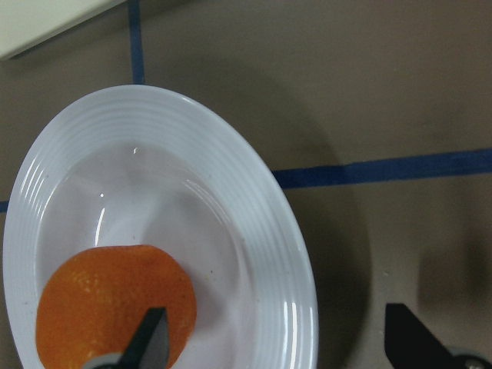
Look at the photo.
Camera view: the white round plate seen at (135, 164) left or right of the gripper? left
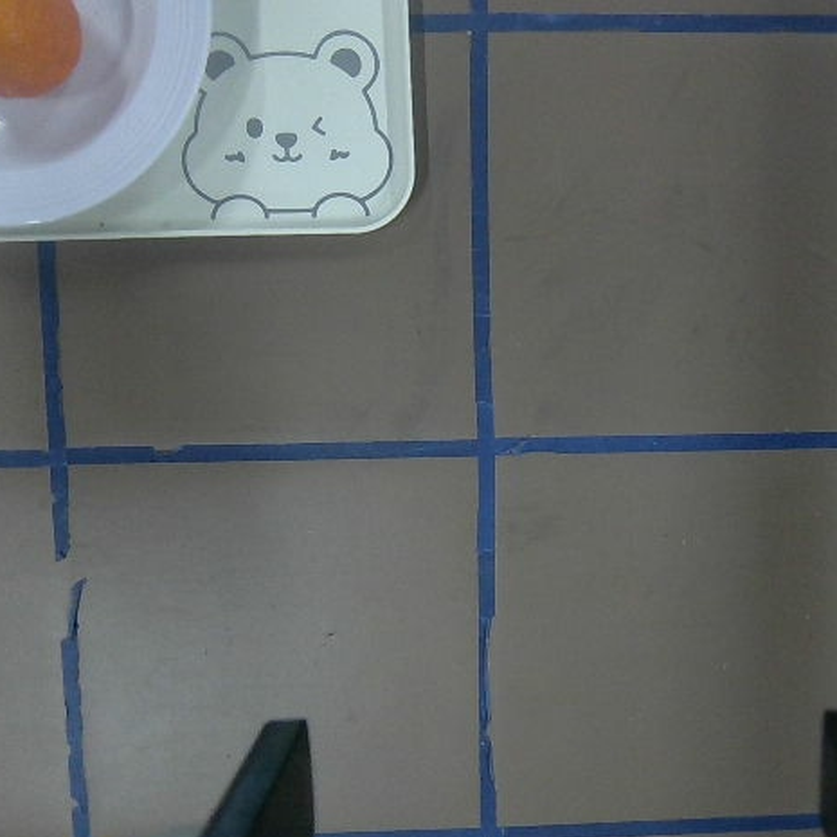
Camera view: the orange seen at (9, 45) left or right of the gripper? left
